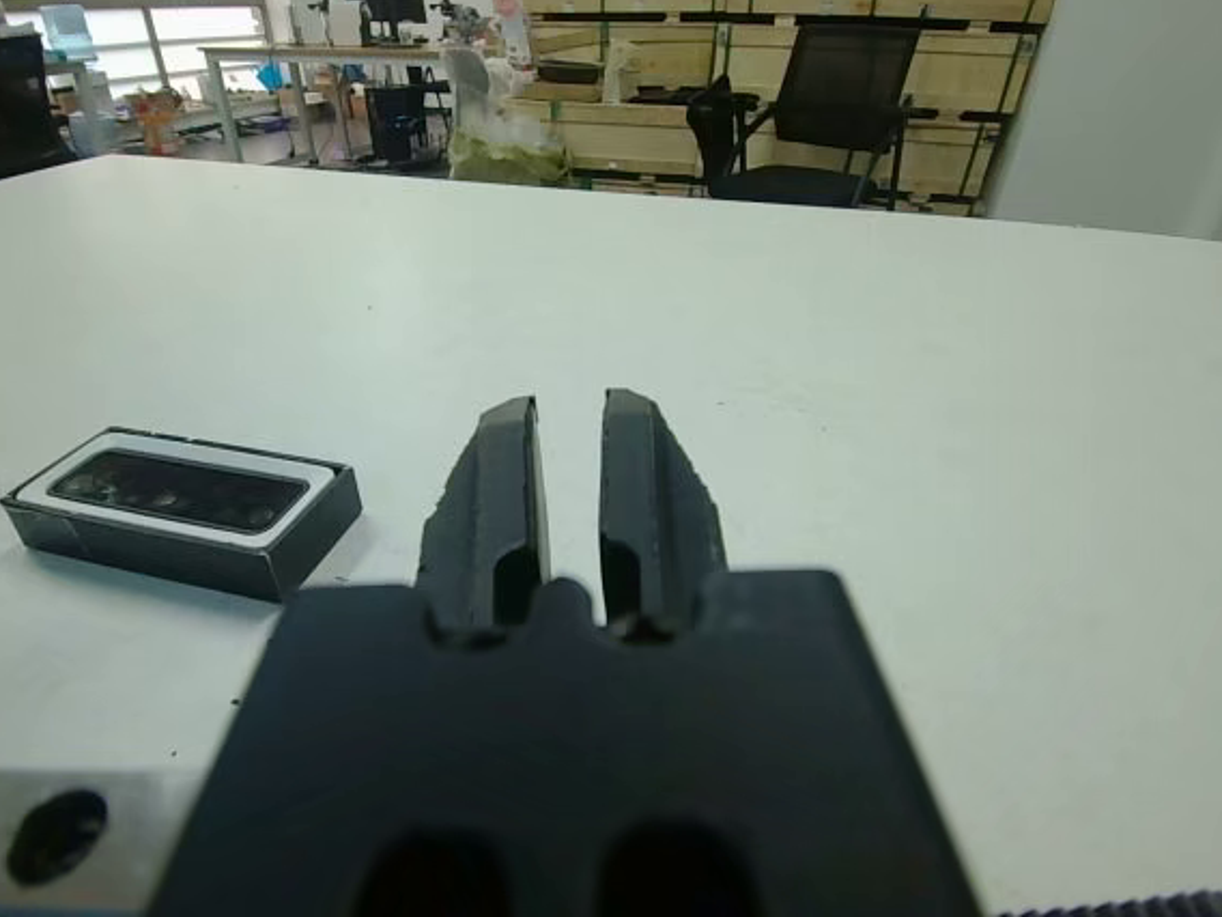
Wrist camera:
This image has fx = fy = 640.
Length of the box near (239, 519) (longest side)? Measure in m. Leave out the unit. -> 0.110
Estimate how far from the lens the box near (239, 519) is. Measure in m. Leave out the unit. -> 0.205
